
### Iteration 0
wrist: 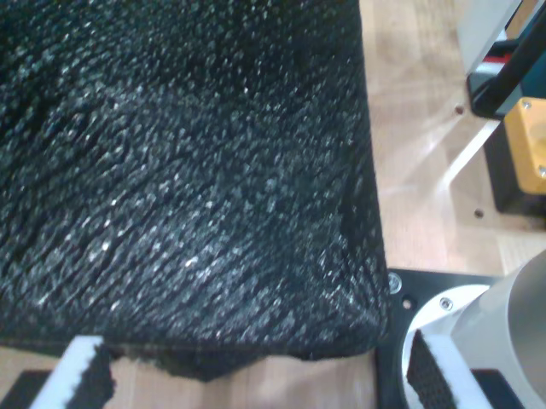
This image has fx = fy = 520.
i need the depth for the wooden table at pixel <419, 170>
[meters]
Measured from the camera, the wooden table at pixel <419, 170> is 0.42 meters away.


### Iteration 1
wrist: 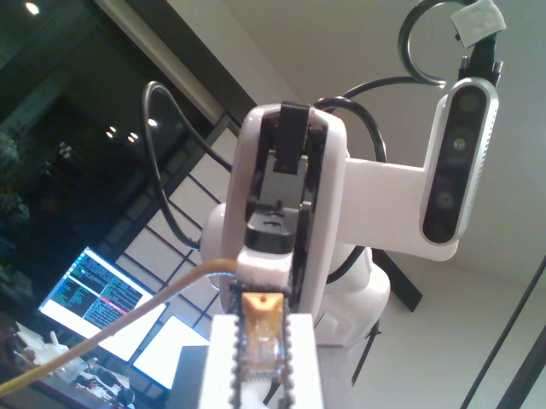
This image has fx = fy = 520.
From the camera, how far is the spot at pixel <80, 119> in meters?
From where the picture was taken, the spot at pixel <80, 119> is about 2.72 meters away.


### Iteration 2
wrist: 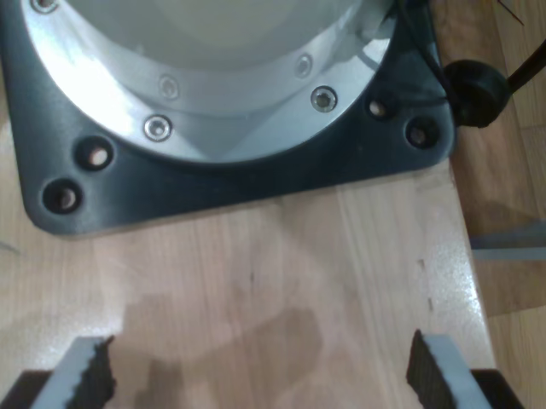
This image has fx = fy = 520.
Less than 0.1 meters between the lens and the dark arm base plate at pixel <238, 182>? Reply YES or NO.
NO.

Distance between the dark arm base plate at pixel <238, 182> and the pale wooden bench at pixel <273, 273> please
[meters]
Between the dark arm base plate at pixel <238, 182> and the pale wooden bench at pixel <273, 273>, the distance is 0.04 meters.


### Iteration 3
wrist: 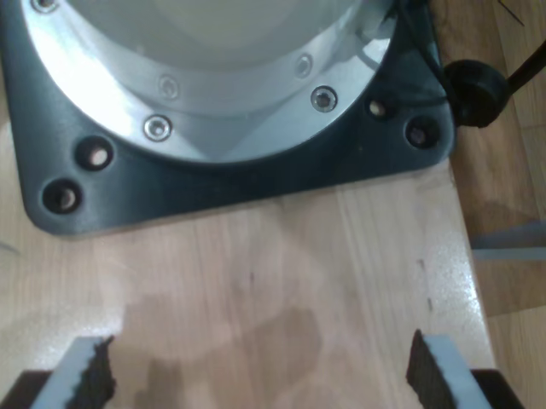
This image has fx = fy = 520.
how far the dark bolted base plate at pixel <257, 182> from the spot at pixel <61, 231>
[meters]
As the crow flies, the dark bolted base plate at pixel <257, 182> to the spot at pixel <61, 231> is 0.07 meters.

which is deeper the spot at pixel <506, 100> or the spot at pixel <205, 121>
Comparing how far the spot at pixel <506, 100> and the spot at pixel <205, 121> are from the camera, the farther is the spot at pixel <506, 100>.

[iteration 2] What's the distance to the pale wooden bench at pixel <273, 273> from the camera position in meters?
The picture puts the pale wooden bench at pixel <273, 273> at a depth of 0.18 meters.

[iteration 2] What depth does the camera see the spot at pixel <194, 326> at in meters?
Relative to the camera, the spot at pixel <194, 326> sits at a depth of 0.18 meters.

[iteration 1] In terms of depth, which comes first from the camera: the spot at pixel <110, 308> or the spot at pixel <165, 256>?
When the spot at pixel <110, 308> and the spot at pixel <165, 256> are compared by distance to the camera, the closer is the spot at pixel <110, 308>.

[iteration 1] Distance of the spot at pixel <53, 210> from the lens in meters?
Relative to the camera, the spot at pixel <53, 210> sits at a depth of 2.64 meters.

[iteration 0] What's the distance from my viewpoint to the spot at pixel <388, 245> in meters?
The picture puts the spot at pixel <388, 245> at a depth of 0.39 meters.

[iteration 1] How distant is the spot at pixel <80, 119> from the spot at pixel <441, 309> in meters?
The real-world distance between the spot at pixel <441, 309> and the spot at pixel <80, 119> is approximately 2.39 meters.

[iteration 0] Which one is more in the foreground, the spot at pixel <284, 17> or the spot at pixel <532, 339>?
Between the spot at pixel <284, 17> and the spot at pixel <532, 339>, the one more in the foreground is the spot at pixel <532, 339>.

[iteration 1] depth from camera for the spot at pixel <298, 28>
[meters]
The spot at pixel <298, 28> has a depth from the camera of 2.59 meters.

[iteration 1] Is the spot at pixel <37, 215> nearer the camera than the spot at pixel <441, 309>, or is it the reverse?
Of the spot at pixel <37, 215> and the spot at pixel <441, 309>, the shallower in depth is the spot at pixel <37, 215>.

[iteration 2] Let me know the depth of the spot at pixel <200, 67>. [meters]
The range from the camera to the spot at pixel <200, 67> is 0.10 meters.

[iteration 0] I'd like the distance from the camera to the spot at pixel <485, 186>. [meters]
The depth of the spot at pixel <485, 186> is 0.42 meters.

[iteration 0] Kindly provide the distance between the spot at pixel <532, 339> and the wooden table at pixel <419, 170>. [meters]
Measured point to point, the spot at pixel <532, 339> and the wooden table at pixel <419, 170> are 0.21 meters apart.

